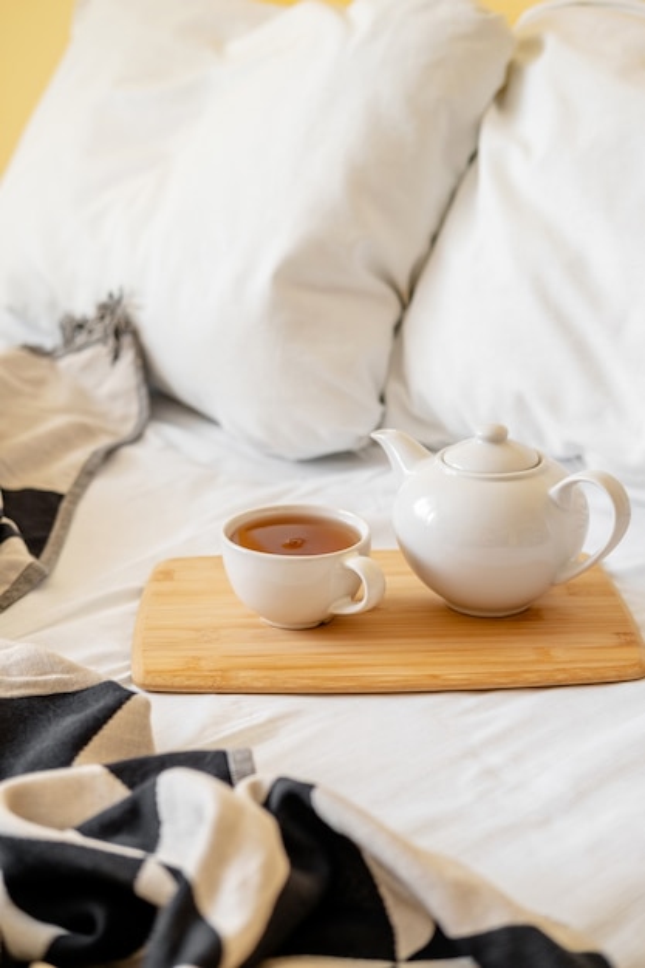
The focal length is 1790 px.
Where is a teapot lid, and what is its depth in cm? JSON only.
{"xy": [491, 452], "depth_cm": 134.4}
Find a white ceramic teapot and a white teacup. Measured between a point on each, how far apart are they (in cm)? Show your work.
White ceramic teapot: at (495, 520), depth: about 132.1 cm
White teacup: at (302, 563), depth: about 130.7 cm
Offset in the image plane: about 14.6 cm
Depth offset = 132.1 - 130.7 = 1.4 cm
Distance = sqrt(offset in the image plane^2 + depth offset^2) = sqrt(14.6^2 + 1.4^2) = 14.7 cm
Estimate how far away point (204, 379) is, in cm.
183.0
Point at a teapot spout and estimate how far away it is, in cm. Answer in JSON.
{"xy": [401, 450], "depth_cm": 140.9}
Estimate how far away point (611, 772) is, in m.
1.192
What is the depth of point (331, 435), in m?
1.752
